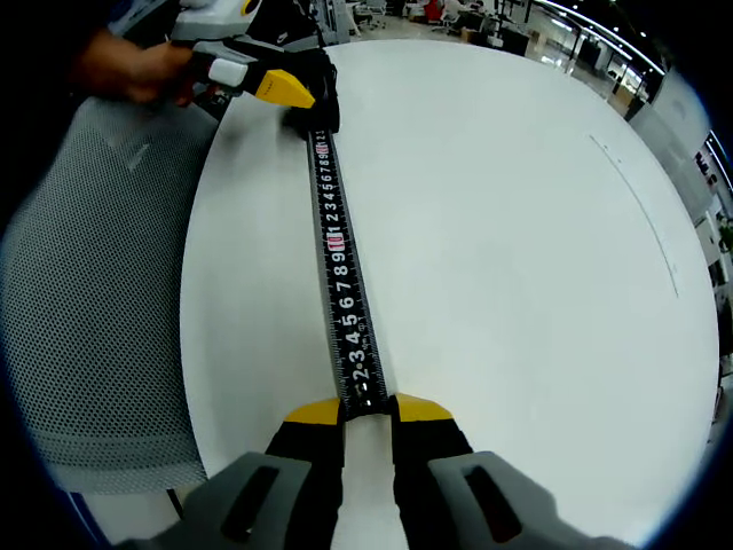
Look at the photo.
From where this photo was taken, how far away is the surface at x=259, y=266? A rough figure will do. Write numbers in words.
one hundred sixty millimetres
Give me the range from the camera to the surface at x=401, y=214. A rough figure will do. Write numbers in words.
one hundred sixty-nine millimetres
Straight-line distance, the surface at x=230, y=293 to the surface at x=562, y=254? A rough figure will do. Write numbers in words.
two hundred sixty-one millimetres
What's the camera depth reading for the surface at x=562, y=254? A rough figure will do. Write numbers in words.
one hundred fifty-three millimetres
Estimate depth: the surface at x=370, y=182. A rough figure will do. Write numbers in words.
one hundred eighty millimetres
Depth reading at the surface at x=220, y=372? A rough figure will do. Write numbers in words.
one hundred thirty-six millimetres
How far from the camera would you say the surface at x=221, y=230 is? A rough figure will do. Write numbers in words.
one hundred seventy-four millimetres
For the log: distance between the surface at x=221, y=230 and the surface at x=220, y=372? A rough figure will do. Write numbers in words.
one hundred fifteen millimetres
